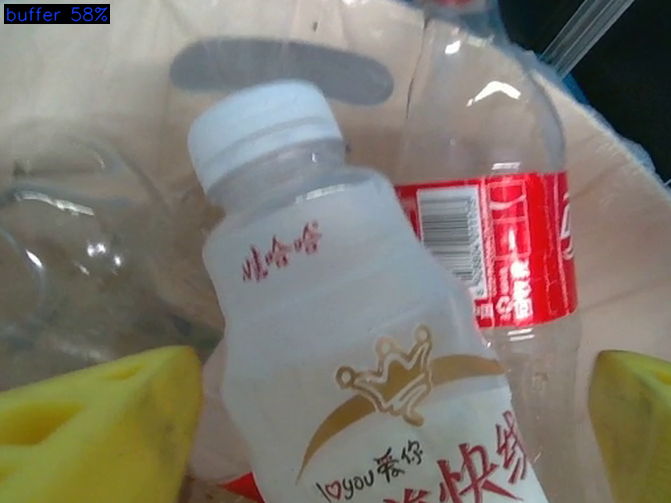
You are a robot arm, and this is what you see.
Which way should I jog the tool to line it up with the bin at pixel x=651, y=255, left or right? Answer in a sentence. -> Horizontally, the bin at pixel x=651, y=255 is offset from the gripper to the right.
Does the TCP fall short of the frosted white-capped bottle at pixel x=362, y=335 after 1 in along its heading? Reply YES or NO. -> NO
